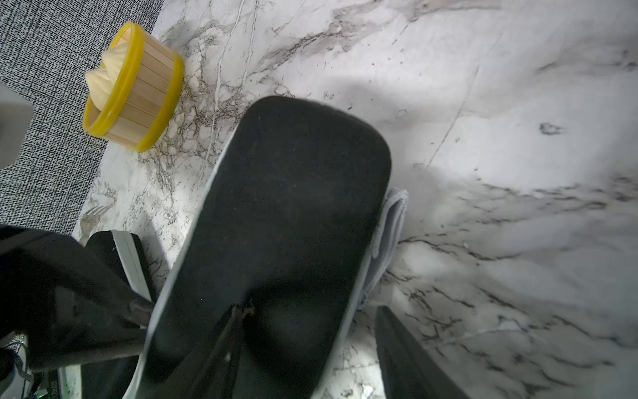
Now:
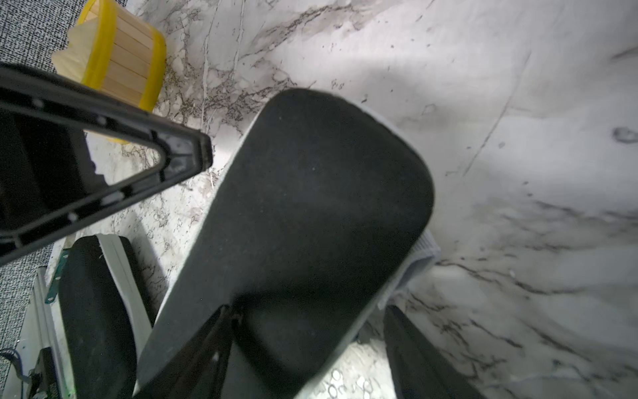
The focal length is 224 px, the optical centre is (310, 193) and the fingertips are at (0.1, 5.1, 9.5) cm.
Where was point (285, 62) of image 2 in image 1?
[286, 78]
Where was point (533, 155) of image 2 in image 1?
[481, 147]
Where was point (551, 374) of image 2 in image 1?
[496, 328]
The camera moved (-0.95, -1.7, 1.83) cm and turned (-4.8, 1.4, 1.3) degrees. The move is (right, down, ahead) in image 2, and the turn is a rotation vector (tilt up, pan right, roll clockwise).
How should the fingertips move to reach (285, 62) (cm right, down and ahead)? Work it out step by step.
In image 1: (286, 78)
Lens distortion: small
Without the rotation = (286, 78) rotated by (4.8, -1.4, -1.3) degrees = (276, 53)
Parallax in x = 276 - 285 = -9 px, too small to triangulate
Estimated depth ~ 16.7 cm
Right of the camera ~ -1.9 cm
Down from the camera ~ -9.1 cm
Offset = (right, down, depth) - fingertips = (-1.9, -9.1, 16.7) - (0.1, 5.1, 9.5) = (-2.0, -14.2, 7.2) cm
Between the fingers? no
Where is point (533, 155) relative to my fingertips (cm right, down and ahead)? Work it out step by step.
In image 1: (481, 147)
Lens distortion: small
Without the rotation = (481, 147) rotated by (4.8, -1.4, -1.3) degrees = (475, 124)
Parallax in x = 475 - 533 = -58 px
Pixels from centre = 475 - 310 = 165 px
Depth = (focal length * move right - pixels from centre * move ahead) / parallax = (224 * (-0.95) - 165 * 1.83) / (-58) = (-212.8 - 301.95) / (-58) = -514.75 / (-58) = 8.9 cm
Right of the camera = (x - centre x) * depth / focal length = (533 - 310) * 8.9 / 224 = 8.9 cm
Down from the camera = (y - centre y) * depth / focal length = (155 - 193) * 8.9 / 224 = -1.5 cm
Offset = (right, down, depth) - fingertips = (8.9, -1.5, 8.9) - (0.1, 5.1, 9.5) = (8.8, -6.6, -0.6) cm
Between the fingers? no
